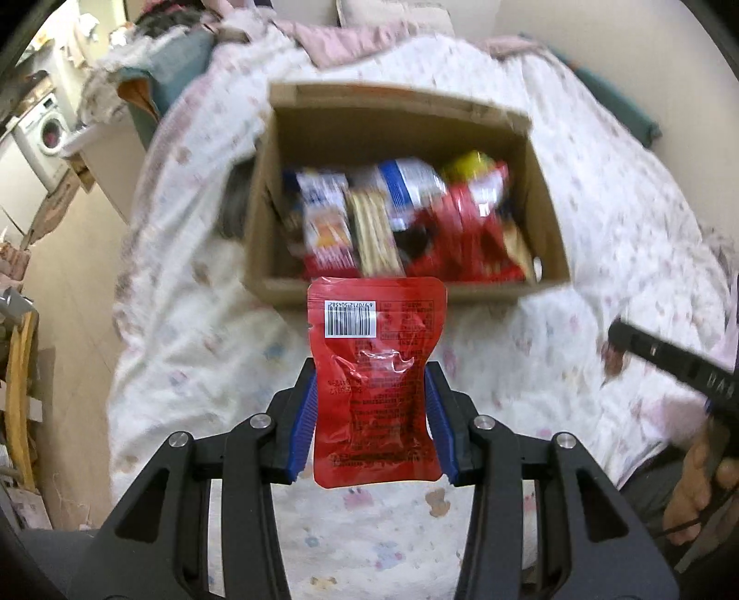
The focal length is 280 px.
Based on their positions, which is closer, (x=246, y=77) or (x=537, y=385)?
(x=537, y=385)

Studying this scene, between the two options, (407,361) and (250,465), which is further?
(407,361)

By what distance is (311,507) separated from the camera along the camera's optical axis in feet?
0.627

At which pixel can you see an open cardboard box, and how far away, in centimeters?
[545,221], 27.3 centimeters

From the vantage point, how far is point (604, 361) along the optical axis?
27.9 cm

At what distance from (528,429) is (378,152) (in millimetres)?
364

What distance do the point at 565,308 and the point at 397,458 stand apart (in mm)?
319

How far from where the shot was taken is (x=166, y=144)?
1.098 ft

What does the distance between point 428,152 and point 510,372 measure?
0.282 metres

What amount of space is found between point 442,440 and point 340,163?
0.349m

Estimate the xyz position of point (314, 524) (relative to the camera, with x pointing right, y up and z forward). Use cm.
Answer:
(-4.8, -19.5, 18.2)

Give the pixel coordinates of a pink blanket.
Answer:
(350, 33)

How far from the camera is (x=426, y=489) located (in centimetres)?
20.7

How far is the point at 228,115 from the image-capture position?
364mm

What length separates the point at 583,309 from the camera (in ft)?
1.015

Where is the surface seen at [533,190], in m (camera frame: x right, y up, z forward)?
(0.196, 0.128, 0.286)

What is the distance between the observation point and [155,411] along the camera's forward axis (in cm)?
21.3

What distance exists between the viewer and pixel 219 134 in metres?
0.351

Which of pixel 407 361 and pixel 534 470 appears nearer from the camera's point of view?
pixel 534 470

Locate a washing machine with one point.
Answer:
[46,134]

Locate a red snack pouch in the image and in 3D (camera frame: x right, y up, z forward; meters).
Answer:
(375, 369), at (0.002, -0.031, 0.117)
